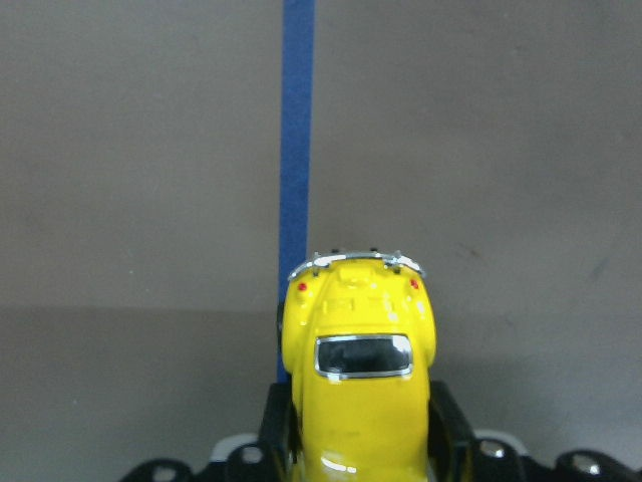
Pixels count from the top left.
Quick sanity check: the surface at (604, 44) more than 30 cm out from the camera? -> no
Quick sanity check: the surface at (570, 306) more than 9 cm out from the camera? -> yes
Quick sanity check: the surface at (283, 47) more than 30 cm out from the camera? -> no
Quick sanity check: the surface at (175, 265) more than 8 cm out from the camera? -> yes
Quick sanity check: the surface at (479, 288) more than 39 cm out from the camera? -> no
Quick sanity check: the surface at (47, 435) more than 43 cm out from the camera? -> no
